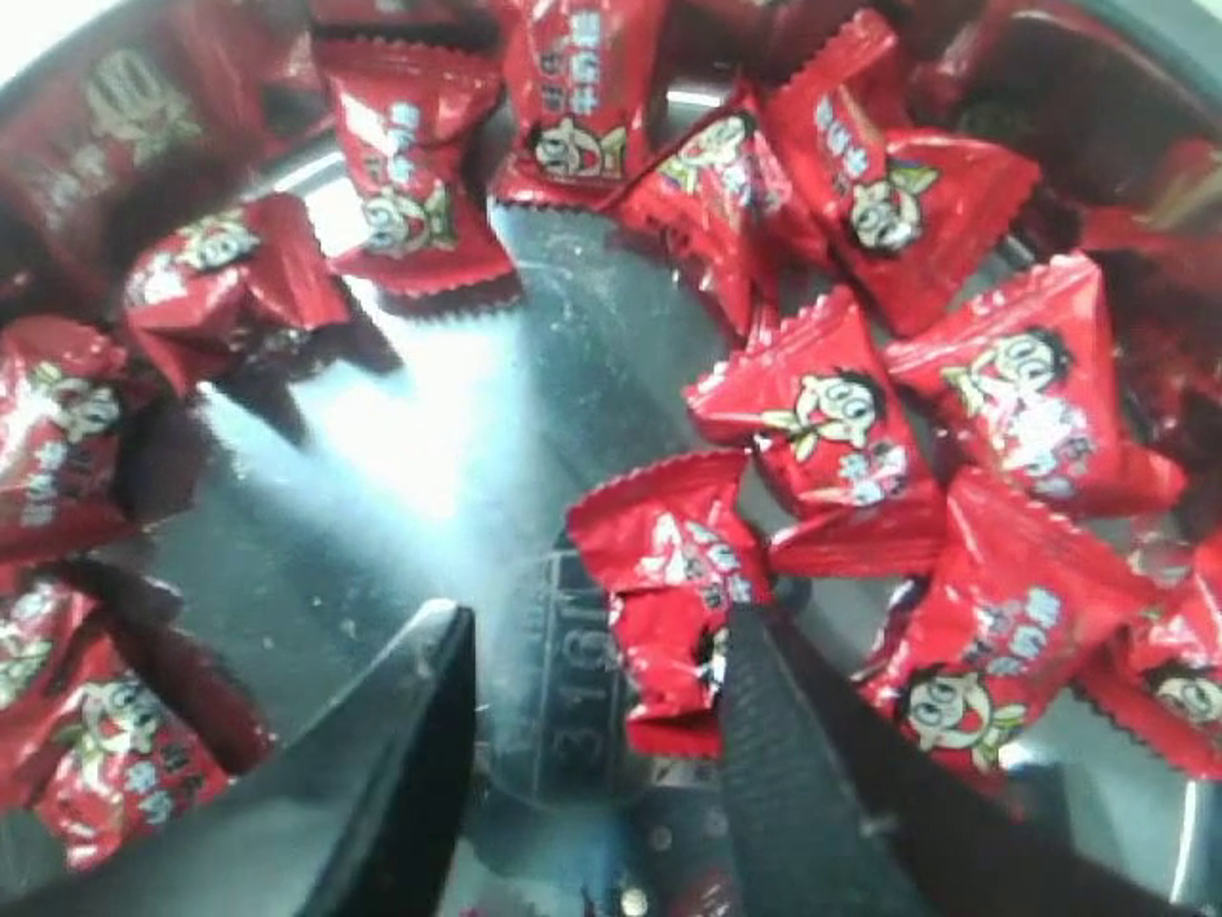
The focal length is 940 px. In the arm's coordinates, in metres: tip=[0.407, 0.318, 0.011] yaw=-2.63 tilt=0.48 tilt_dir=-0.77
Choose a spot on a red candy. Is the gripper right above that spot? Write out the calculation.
Red candy: pixel (1016, 373)
Going straight down, the gripper lands at: (615, 654)
Error right in the picture: about 0.054 m
Error up in the picture: about 0.039 m
Picture right, in the arm's axes = (cos(yaw), sin(yaw)) = (cos(-2.63), sin(-2.63)) = (-0.872, -0.490)
Picture up, in the arm's axes = (-sin(yaw), cos(yaw)) = (0.490, -0.872)
Move = error right * picture right + error up * picture up = 0.054 * (-0.872, -0.490) + 0.039 * (0.490, -0.872) = (-0.028, -0.060) m
Target = tip + move = (0.407, 0.318) + (-0.028, -0.060) = (0.379, 0.258) m
Distance to move = sqrt((-0.028)^2 + (-0.060)^2) = 0.066 m
Lined up (within 0.02 m)? 0.066 >= 0.02, so no
